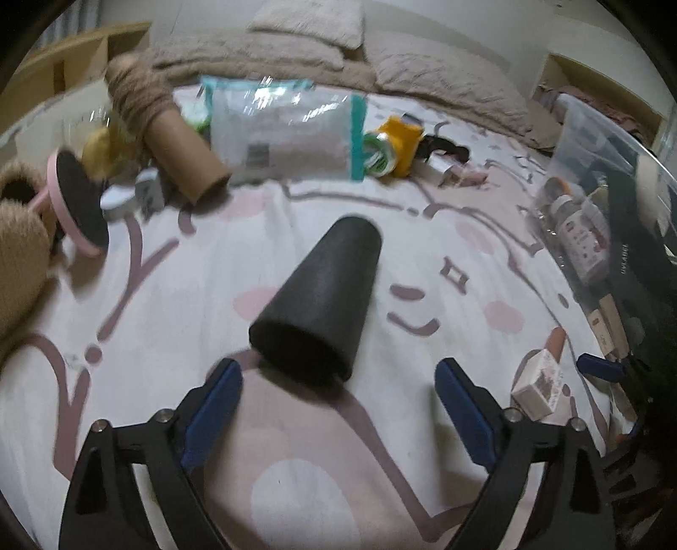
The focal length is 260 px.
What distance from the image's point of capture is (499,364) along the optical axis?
142 mm

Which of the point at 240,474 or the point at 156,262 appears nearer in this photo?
the point at 240,474

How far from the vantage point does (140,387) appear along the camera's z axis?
0.10 metres

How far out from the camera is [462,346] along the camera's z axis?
0.476ft

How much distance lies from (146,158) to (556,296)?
42.0 cm

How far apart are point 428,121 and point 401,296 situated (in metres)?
0.53

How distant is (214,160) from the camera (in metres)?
0.18

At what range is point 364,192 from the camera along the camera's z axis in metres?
0.24

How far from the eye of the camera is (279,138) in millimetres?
199

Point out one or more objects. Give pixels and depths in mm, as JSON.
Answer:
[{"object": "black foam tube", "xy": [321, 305], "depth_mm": 102}]

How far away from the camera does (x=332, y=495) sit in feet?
0.28

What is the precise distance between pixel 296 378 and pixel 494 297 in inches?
6.33

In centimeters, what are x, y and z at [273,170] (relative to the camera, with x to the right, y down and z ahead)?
(-5.6, -10.9, 21.4)

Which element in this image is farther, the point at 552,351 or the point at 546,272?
the point at 546,272

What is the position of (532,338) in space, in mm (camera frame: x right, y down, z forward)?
(158, 38, 162)

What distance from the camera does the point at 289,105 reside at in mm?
191

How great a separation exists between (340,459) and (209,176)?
205 mm

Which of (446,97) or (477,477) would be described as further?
(446,97)
